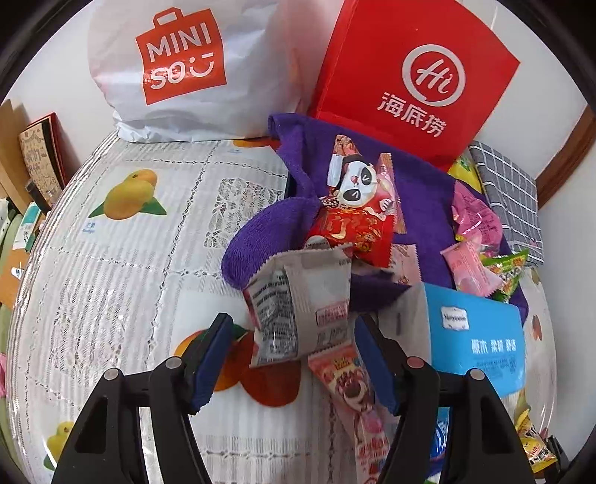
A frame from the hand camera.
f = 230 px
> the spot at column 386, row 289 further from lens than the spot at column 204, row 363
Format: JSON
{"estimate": true}
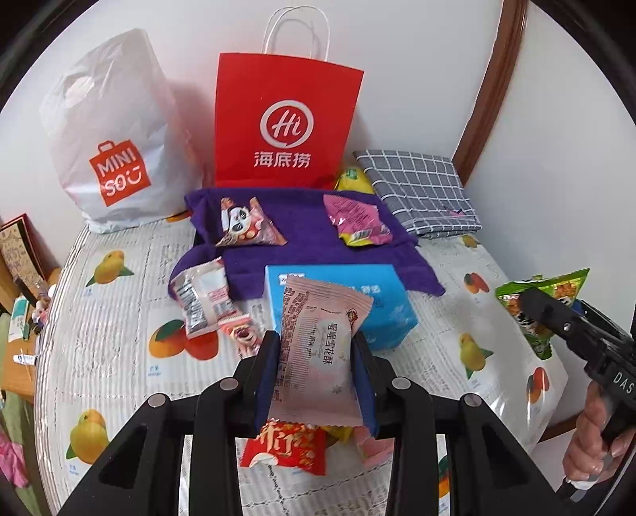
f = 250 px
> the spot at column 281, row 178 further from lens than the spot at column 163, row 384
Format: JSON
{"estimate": true}
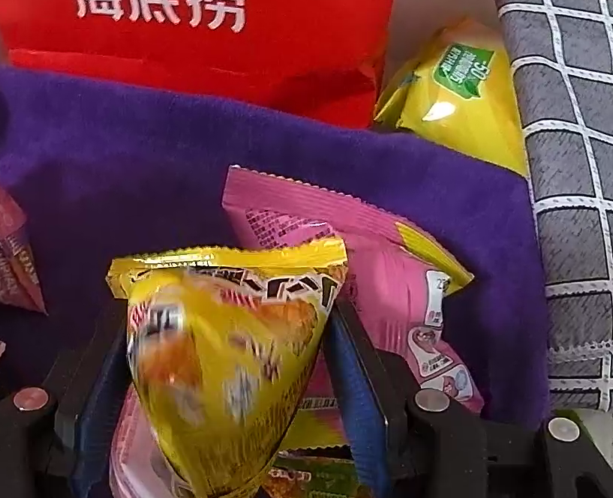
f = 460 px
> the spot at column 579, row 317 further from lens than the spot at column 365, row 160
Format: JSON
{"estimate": false}
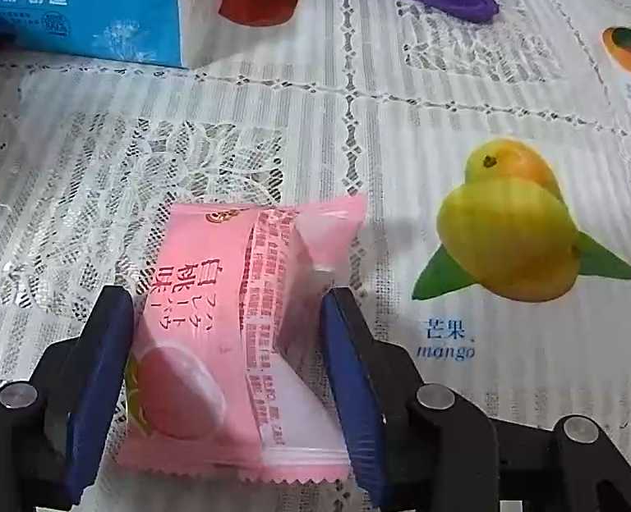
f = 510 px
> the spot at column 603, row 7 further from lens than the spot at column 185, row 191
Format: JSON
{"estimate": true}
